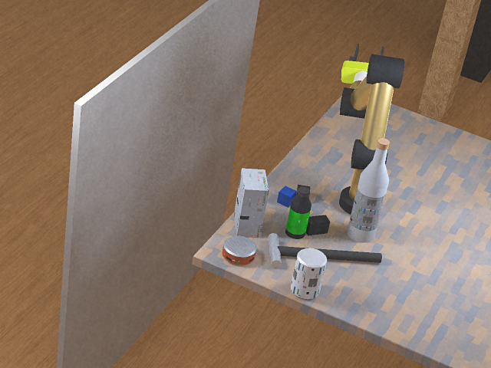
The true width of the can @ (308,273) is 7cm.
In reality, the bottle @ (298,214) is 5cm wide.
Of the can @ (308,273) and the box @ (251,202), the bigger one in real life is the box.
